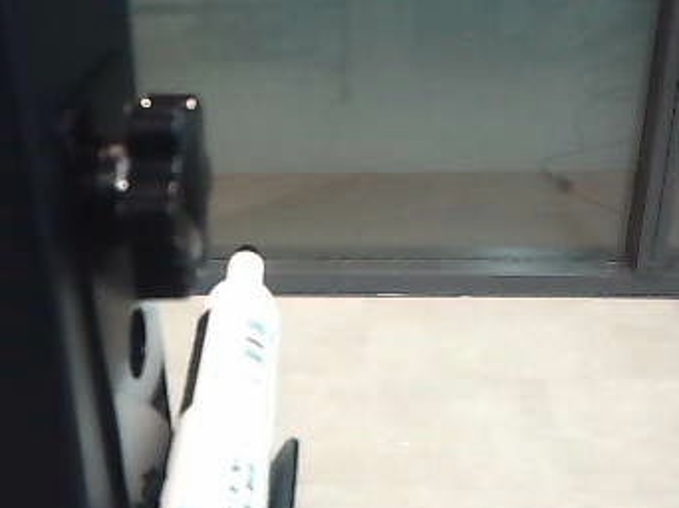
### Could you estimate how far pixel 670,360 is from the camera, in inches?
About 70.1 in.

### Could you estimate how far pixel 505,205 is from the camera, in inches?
About 69.3 in.

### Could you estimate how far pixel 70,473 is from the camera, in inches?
About 3.6 in.

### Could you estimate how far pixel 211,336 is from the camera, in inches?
About 5.8 in.

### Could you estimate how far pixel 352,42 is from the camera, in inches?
About 61.1 in.

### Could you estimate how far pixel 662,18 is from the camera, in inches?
About 64.6 in.

